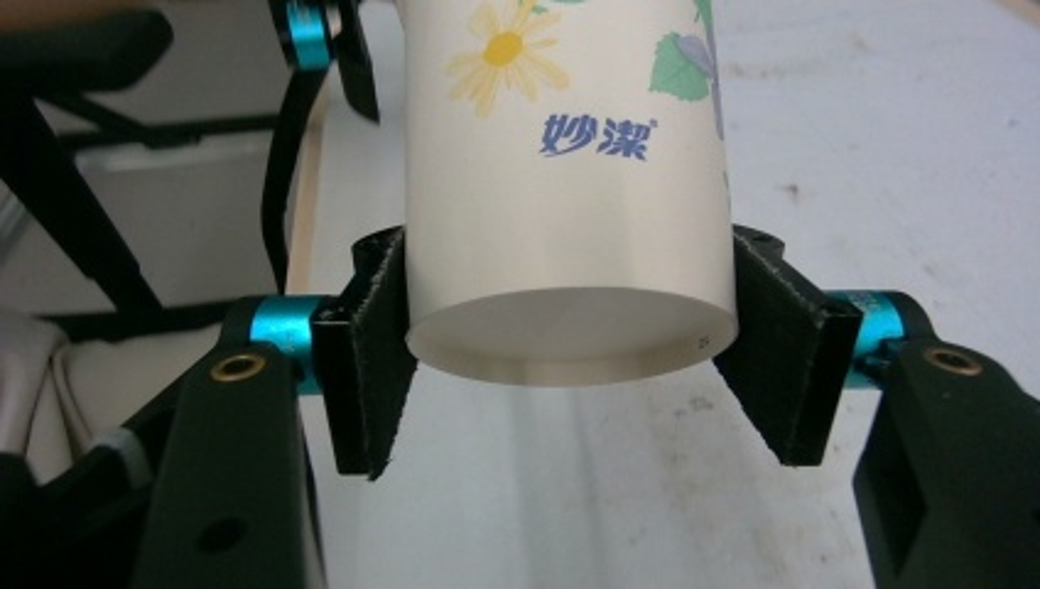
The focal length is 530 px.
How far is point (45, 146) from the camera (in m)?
0.419
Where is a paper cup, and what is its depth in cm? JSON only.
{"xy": [572, 229], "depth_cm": 7.6}
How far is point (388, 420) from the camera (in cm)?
8.8
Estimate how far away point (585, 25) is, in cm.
7.9
